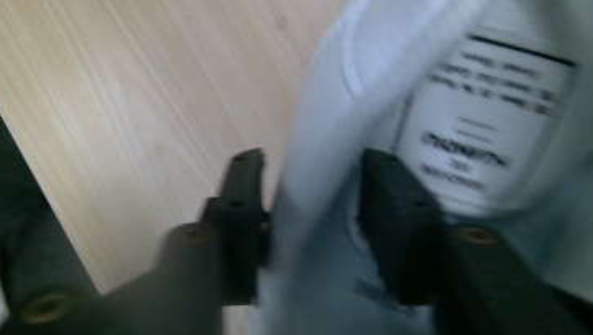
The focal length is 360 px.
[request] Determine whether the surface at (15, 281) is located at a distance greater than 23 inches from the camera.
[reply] no
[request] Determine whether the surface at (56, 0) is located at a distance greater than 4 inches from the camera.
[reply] yes
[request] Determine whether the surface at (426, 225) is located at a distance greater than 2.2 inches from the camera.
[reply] yes
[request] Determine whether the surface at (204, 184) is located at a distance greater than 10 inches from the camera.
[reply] no
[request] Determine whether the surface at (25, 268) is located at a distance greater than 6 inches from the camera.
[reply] yes
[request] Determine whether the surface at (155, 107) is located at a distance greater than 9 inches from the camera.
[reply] no
